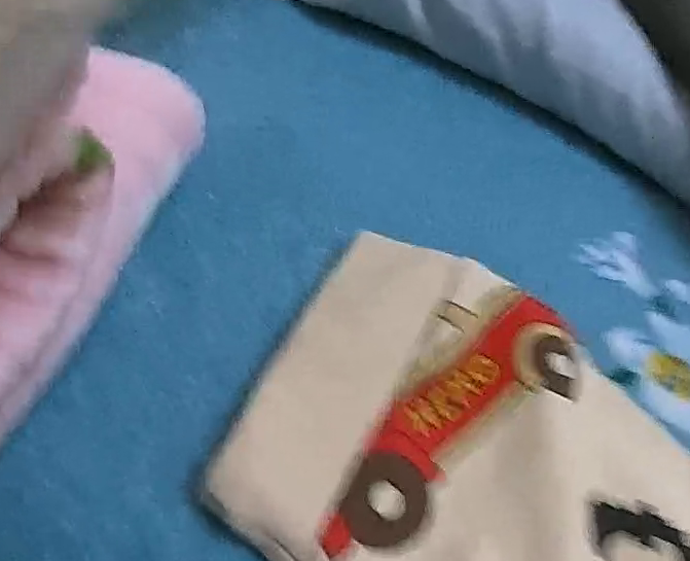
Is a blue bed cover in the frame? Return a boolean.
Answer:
true
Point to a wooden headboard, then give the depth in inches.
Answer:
I don't see any wooden headboard in this image.
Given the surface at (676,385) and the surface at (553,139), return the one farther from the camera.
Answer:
the surface at (553,139)
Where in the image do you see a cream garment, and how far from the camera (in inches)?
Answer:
(537,527), 5.7 inches
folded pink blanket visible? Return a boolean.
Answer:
true
